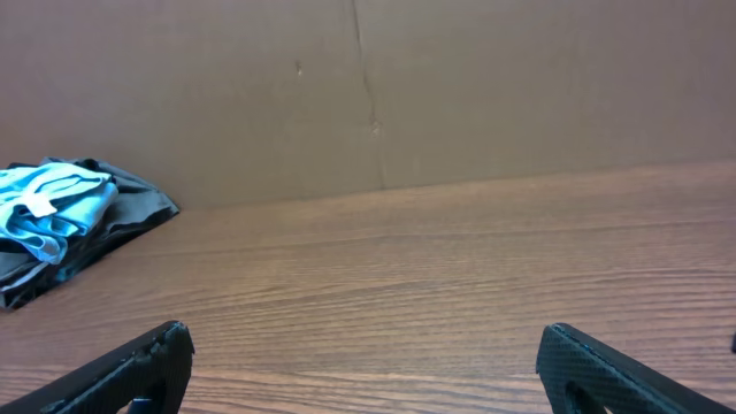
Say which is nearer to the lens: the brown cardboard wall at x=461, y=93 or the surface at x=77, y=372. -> the surface at x=77, y=372
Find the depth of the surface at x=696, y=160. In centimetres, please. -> 53.9cm
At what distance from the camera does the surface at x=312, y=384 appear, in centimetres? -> 31.1cm
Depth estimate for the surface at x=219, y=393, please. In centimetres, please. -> 31.9cm
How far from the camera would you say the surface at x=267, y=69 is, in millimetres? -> 582mm
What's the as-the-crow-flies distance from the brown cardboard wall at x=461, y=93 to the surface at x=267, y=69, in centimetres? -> 30.2cm
